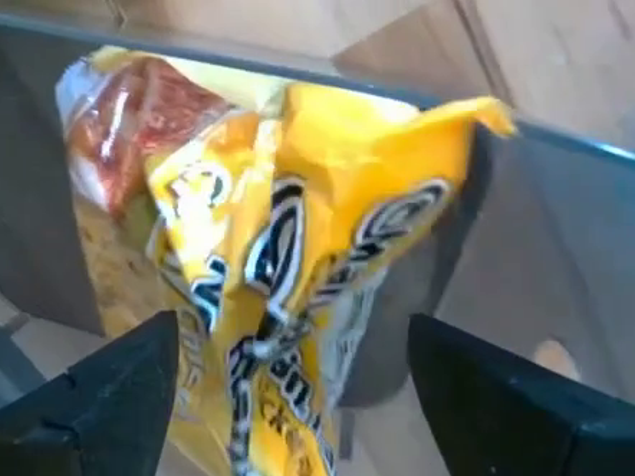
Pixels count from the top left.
relative position of the yellow packet located at [276, 240] wrt fingertips in gripper coords
I need it in cm.
0.6 cm left / 2.4 cm up / 0.2 cm back
